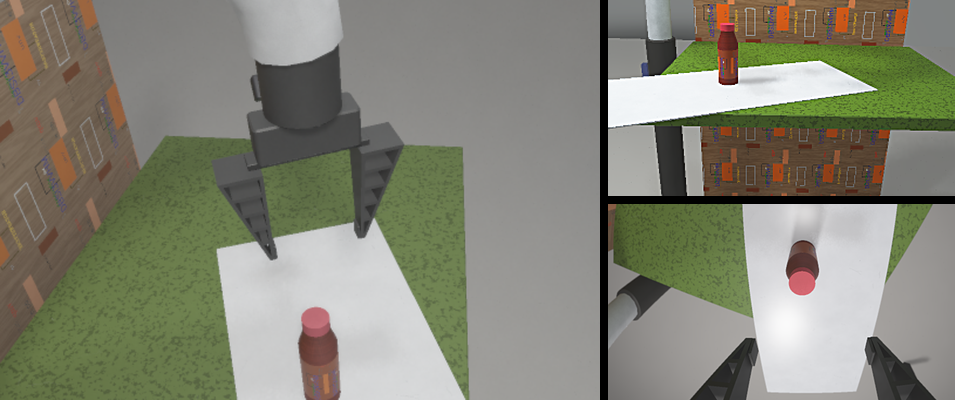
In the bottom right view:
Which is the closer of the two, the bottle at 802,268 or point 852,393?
the bottle at 802,268
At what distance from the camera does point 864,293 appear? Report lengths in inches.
14.3 in
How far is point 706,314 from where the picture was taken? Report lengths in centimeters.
153.2 cm
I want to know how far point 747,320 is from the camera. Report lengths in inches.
59.9 in
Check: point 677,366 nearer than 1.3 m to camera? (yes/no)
no
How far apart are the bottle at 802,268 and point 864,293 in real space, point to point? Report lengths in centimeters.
19.1 cm
